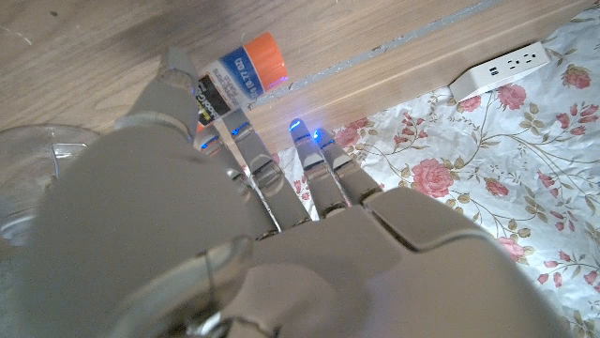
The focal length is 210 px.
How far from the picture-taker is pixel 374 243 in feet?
0.206

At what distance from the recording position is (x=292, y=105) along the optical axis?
0.317 m

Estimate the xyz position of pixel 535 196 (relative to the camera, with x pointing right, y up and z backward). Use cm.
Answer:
(47.7, -4.2, -41.7)

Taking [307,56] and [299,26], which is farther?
[307,56]

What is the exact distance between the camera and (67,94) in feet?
0.551

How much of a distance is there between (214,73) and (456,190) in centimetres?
49.3

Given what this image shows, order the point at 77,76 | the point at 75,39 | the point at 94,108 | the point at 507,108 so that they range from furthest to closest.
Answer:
the point at 507,108 > the point at 94,108 > the point at 77,76 > the point at 75,39

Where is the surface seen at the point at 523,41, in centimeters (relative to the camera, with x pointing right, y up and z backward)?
(42.5, 22.6, -39.2)

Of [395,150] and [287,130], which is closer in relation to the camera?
[287,130]

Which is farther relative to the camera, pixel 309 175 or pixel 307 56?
pixel 307 56

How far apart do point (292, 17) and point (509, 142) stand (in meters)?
0.547

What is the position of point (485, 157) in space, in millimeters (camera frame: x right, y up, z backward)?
(403, 32, -446)

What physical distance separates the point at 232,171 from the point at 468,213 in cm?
48.6

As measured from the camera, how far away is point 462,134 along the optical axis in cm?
46.6

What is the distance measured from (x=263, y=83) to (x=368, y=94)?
311mm

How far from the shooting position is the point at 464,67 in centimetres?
41.4

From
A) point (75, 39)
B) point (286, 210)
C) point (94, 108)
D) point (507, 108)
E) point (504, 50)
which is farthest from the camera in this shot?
point (507, 108)

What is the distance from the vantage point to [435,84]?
449 mm

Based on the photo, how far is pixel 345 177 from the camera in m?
0.117

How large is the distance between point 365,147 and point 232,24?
0.391 m

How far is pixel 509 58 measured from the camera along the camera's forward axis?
1.337 ft

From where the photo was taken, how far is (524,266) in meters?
0.398

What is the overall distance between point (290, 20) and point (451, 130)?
46.5 cm
